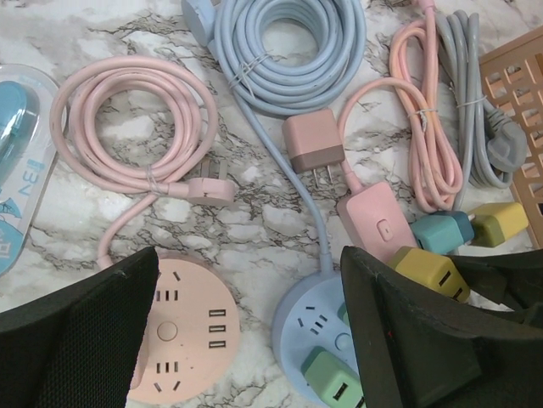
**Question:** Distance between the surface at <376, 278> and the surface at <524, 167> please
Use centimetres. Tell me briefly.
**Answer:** The vector from the surface at <376, 278> to the surface at <524, 167> has a length of 32.8cm.

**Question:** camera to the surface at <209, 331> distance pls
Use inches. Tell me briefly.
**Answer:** Looking through the camera, the surface at <209, 331> is about 10.9in away.

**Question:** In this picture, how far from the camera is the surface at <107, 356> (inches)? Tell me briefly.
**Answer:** The estimated depth of the surface at <107, 356> from the camera is 3.9in.

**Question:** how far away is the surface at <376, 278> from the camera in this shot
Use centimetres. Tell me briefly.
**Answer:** The surface at <376, 278> lies at roughly 10.6cm from the camera.

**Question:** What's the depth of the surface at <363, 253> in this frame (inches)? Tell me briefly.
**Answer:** From the lens, the surface at <363, 253> is about 5.2in away.

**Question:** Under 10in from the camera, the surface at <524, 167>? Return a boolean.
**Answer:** false

